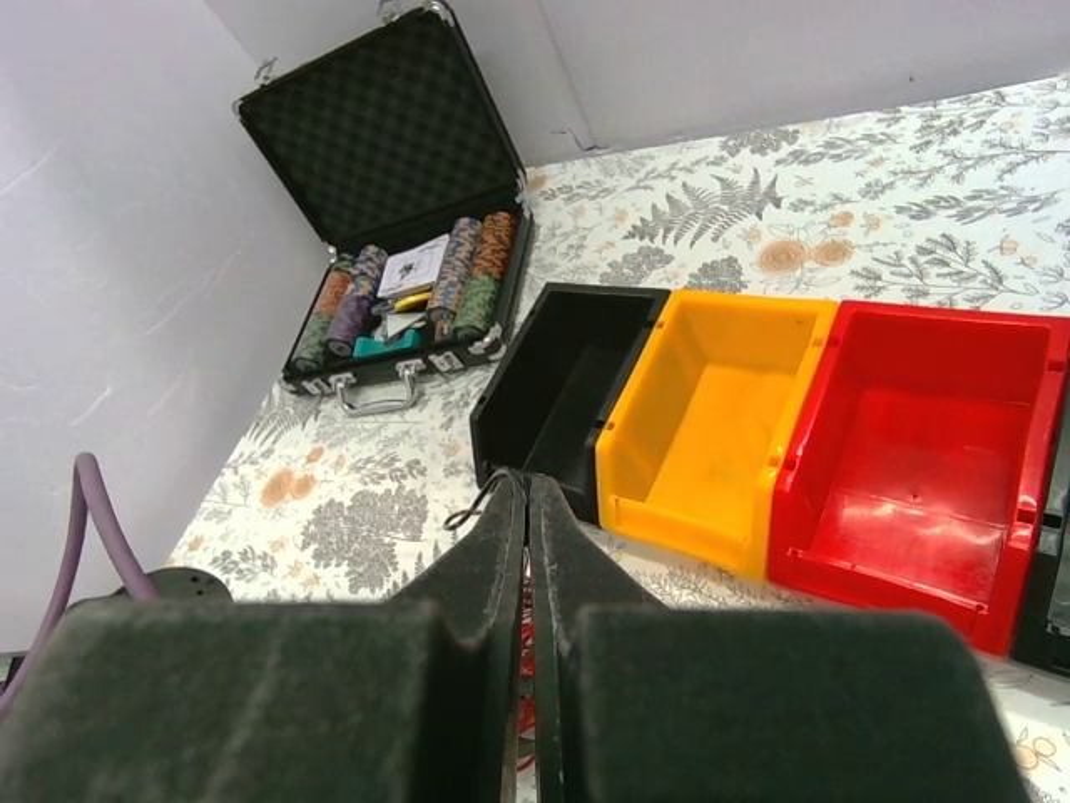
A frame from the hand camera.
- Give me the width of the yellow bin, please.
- 11.6 cm
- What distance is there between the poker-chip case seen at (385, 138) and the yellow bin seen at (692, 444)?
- 50.6 cm
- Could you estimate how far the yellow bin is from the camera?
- 50.1 cm
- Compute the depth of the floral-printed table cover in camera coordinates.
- 52.7 cm
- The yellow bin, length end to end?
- 17.9 cm
